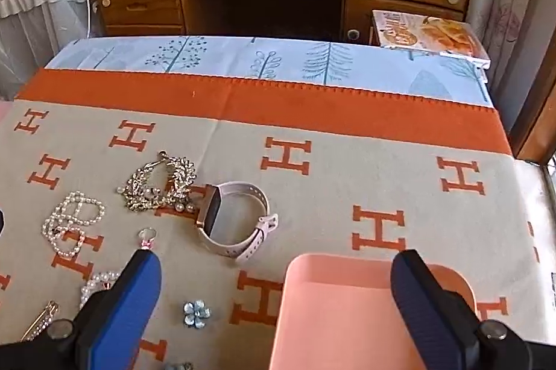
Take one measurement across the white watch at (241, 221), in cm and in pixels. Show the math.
Real size ≈ 6.1 cm
Edges: (200, 204), (269, 233)
Size in the image = √((269 - 200)² + (233 - 204)²) = 75 px
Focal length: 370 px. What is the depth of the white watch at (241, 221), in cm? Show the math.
Depth = focal length · real size / size in the image = 370 · 6.1 / 75 = 30.1 cm
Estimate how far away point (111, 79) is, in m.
0.465
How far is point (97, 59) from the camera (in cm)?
51.1
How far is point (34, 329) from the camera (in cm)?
23.5
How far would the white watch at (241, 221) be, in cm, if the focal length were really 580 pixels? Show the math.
Depth = focal length · real size / size in the image = 580 · 6.1 / 75 = 47.2 cm
